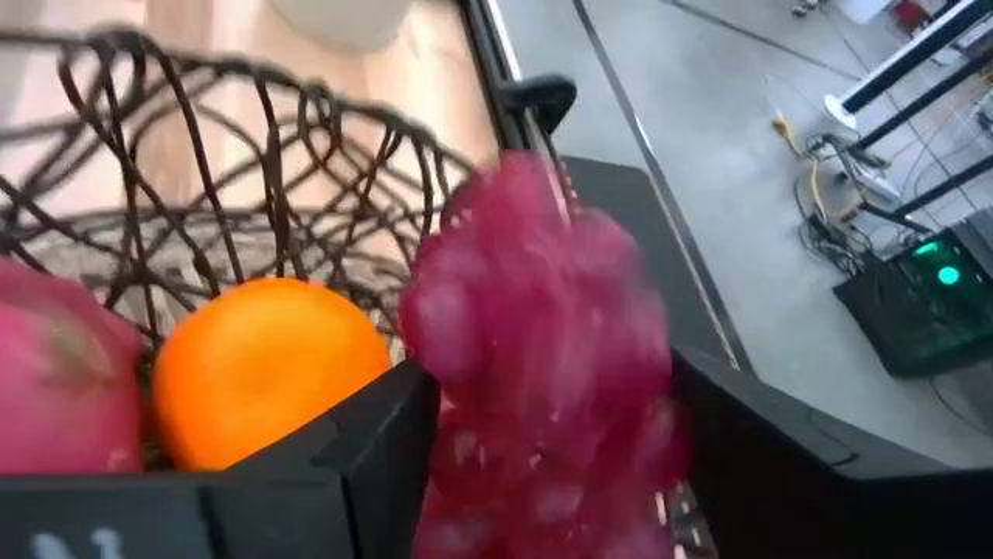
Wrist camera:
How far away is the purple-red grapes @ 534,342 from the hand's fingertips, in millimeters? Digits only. 24
